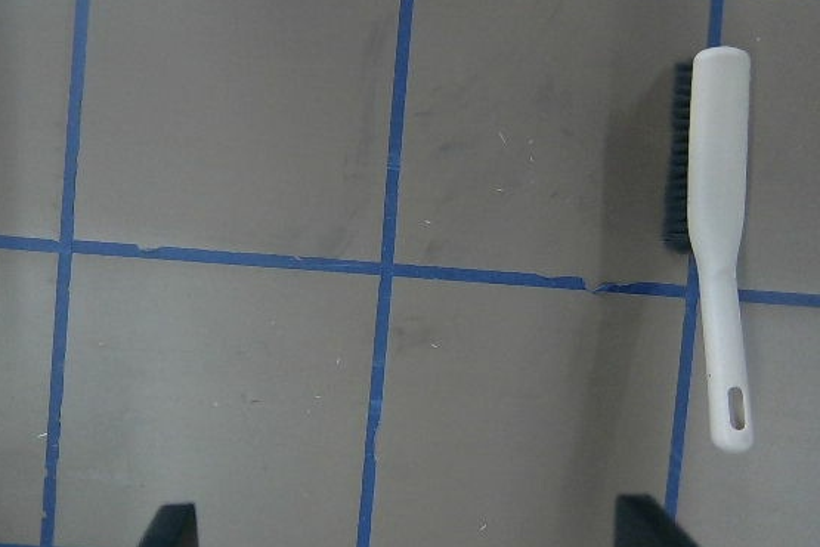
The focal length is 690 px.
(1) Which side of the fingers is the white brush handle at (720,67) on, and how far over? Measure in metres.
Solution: Approximately 0.238 metres right.
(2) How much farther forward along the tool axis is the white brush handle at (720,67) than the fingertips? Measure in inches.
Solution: Estimated 12.9 inches.
